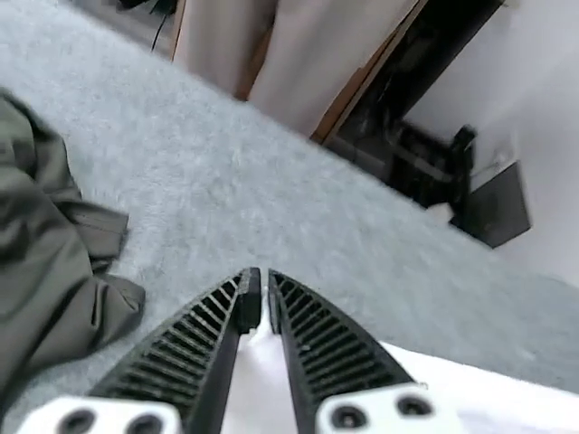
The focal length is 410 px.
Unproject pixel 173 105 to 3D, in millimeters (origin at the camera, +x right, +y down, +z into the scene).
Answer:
(-100, -102, 394)

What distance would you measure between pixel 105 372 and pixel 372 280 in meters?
0.210

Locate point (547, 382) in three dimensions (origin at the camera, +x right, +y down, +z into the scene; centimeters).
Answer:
(22.1, 13.9, 33.7)

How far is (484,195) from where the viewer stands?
992 millimetres

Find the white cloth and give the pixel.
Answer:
[470, 398]

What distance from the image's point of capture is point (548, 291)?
0.393 meters

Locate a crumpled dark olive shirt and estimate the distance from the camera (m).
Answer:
(45, 254), 0.274 m

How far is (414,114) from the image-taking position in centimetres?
111.5

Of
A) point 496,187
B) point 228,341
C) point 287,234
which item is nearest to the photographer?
point 228,341

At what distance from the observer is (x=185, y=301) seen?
0.291 metres

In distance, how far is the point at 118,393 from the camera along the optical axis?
81mm

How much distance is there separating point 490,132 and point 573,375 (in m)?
0.816

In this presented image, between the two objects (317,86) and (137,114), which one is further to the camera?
(317,86)

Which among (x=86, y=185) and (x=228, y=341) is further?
(x=86, y=185)

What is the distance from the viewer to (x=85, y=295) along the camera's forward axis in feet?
0.882

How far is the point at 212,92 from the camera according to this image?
41.8cm

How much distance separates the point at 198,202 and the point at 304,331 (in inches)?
9.91

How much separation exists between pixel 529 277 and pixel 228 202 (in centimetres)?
29.6

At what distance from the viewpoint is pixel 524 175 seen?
89.4 centimetres
